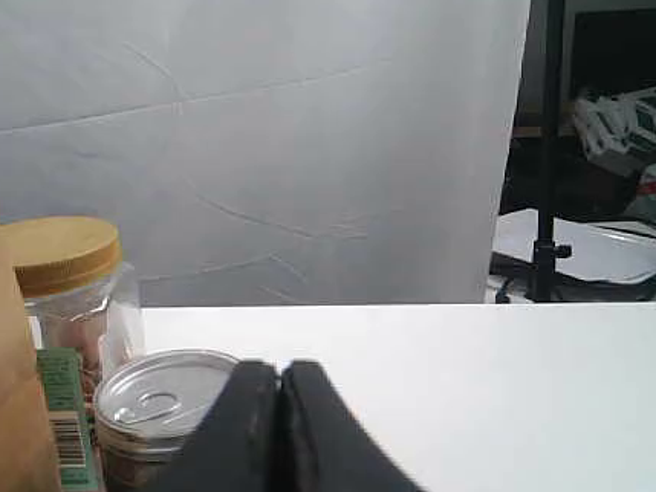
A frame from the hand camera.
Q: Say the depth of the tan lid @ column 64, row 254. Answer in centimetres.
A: 42.4 centimetres
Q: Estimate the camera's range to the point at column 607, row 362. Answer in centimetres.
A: 61.0 centimetres
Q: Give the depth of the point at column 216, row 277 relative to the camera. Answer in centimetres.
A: 110.6 centimetres
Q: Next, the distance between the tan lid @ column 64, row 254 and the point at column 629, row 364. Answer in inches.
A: 17.0 inches
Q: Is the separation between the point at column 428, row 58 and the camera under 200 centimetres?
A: yes
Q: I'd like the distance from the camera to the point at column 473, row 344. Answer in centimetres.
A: 64.2 centimetres
